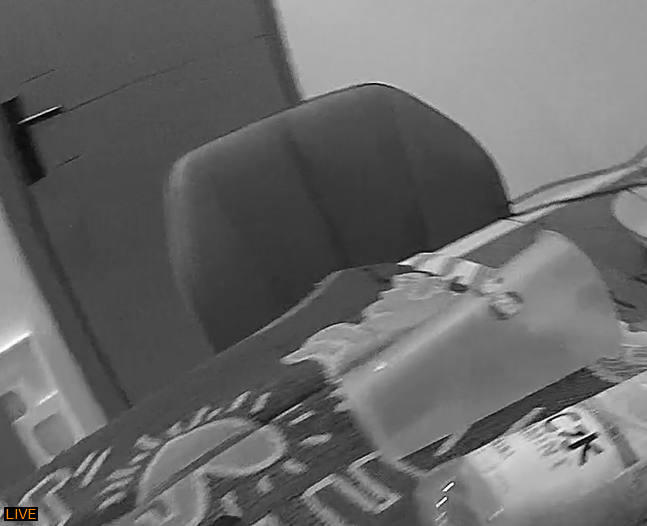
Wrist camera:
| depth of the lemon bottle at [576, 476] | 21.6 centimeters |
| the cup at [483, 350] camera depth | 32.7 centimeters |
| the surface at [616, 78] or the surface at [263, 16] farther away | the surface at [263, 16] |
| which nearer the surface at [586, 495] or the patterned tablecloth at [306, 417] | the surface at [586, 495] |
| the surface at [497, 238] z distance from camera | 61.5 centimeters |
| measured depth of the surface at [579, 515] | 21.3 centimeters |
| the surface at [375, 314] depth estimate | 51.0 centimeters |
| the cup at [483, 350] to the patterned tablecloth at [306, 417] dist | 13.5 centimeters |
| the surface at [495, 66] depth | 109.9 centimeters |
